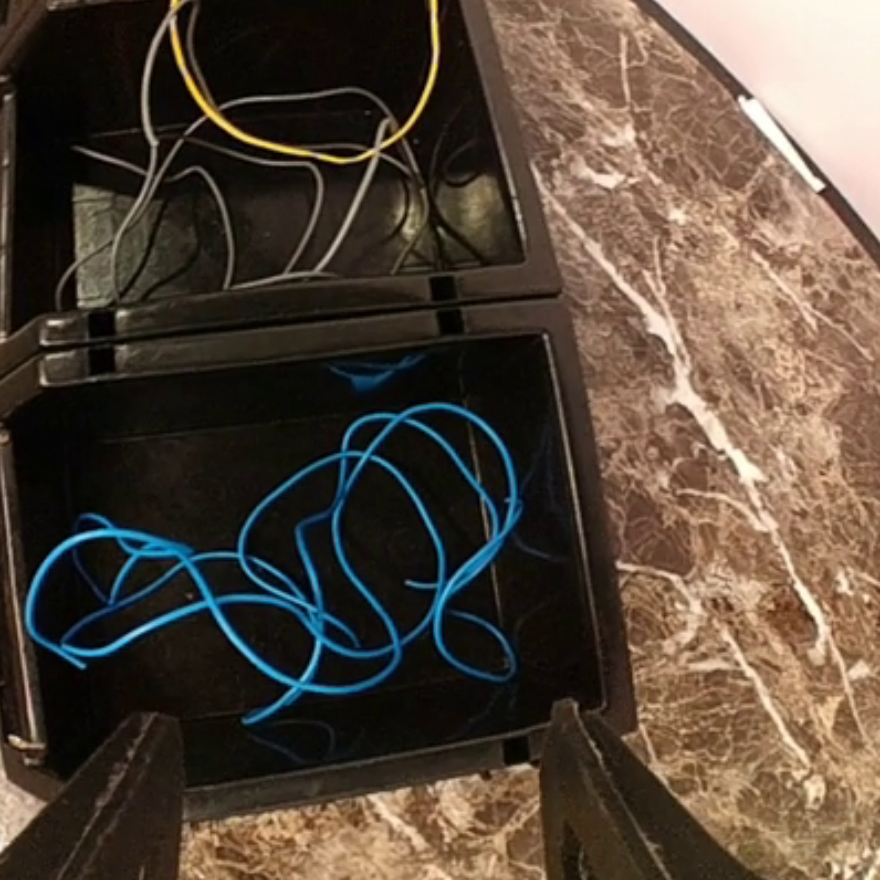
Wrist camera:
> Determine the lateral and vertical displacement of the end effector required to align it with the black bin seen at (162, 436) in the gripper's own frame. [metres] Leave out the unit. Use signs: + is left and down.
+0.068, +0.042
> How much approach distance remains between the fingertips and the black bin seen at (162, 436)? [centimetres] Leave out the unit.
15.3
